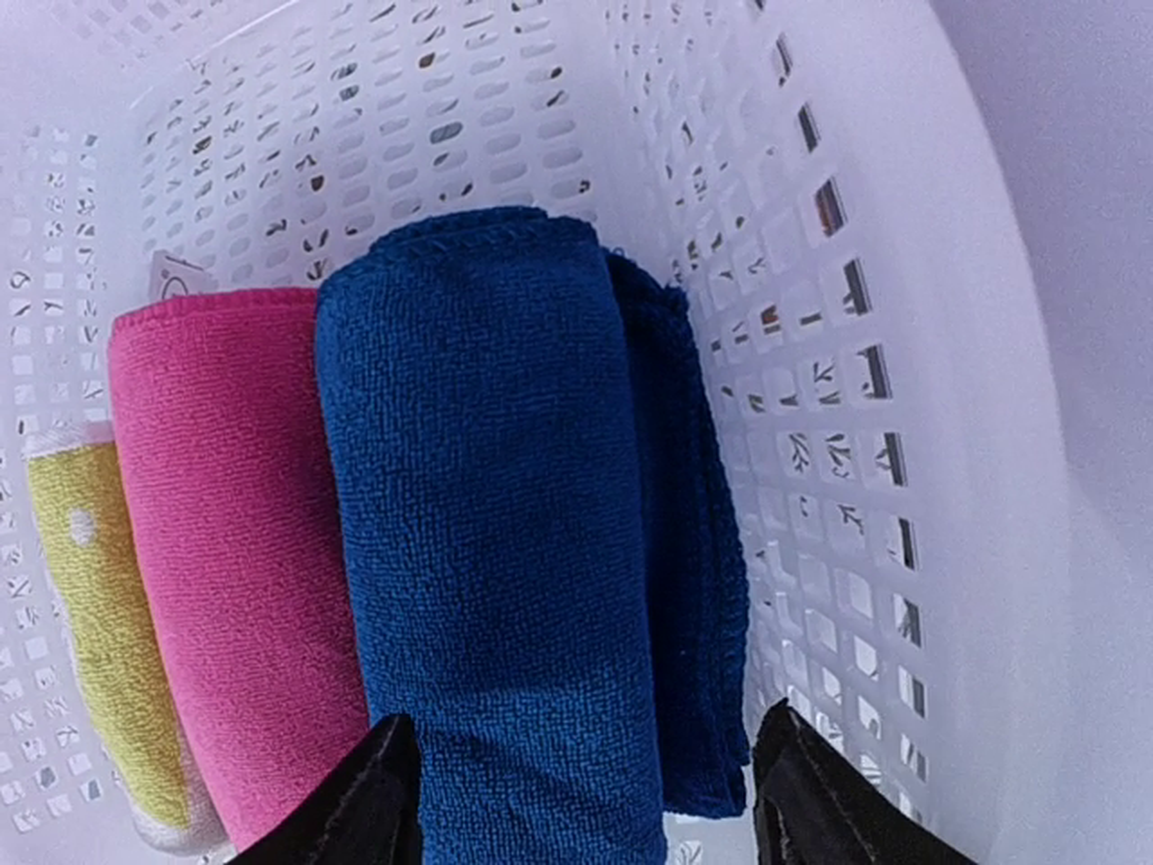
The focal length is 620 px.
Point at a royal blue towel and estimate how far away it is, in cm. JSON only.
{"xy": [474, 355], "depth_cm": 10.5}
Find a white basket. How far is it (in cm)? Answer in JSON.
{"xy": [599, 118], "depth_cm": 15.7}
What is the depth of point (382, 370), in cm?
10.2
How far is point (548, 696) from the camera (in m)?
0.10
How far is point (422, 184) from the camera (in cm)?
16.9
